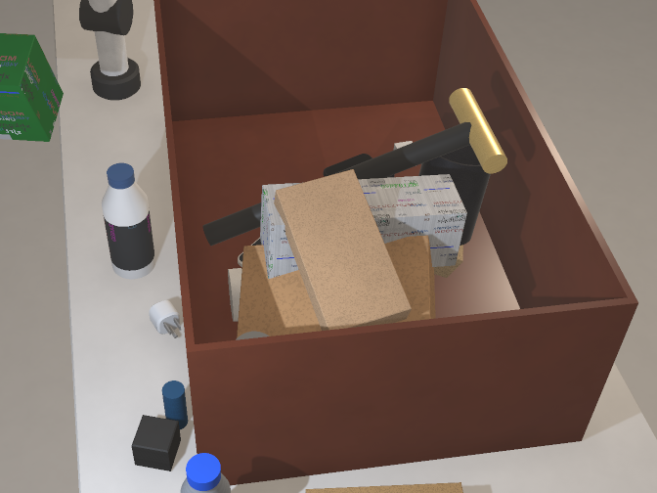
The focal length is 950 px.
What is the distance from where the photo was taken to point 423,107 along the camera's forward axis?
1.402 metres

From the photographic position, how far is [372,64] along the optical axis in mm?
1348

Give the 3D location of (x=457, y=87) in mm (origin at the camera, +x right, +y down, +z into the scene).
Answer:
(173, -214, 1292)

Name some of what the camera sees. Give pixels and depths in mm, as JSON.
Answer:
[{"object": "plug", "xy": [164, 318], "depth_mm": 1066}, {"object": "bottle", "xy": [127, 224], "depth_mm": 1080}, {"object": "hammer", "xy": [397, 160], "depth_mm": 1025}]

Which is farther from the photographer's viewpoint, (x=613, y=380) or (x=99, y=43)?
(x=99, y=43)

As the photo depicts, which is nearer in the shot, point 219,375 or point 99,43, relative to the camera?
point 219,375

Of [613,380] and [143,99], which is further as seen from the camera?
[143,99]

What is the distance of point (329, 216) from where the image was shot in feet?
3.008

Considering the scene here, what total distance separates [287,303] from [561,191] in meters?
0.301

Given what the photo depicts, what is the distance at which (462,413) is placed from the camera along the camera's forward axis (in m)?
0.933

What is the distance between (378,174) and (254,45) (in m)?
0.361

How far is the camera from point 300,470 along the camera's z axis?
0.956 meters

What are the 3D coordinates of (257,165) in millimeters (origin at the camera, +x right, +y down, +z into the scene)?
(-96, -110, 1295)

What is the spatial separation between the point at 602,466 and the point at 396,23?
0.645 metres

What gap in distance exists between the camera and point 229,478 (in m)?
0.945

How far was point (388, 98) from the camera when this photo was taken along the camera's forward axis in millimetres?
1396

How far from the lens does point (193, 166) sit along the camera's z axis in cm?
128.9

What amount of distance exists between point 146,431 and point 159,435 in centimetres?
1.5
